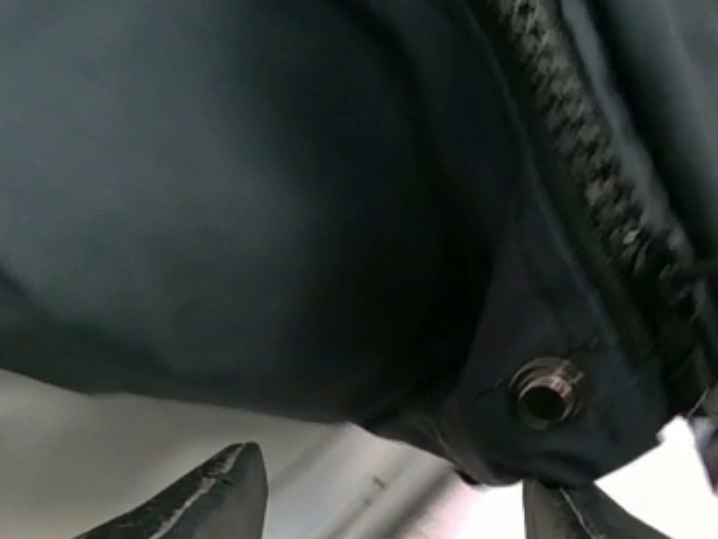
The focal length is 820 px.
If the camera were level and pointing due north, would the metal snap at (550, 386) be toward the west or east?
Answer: east
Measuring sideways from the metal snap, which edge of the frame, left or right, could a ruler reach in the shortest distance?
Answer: right
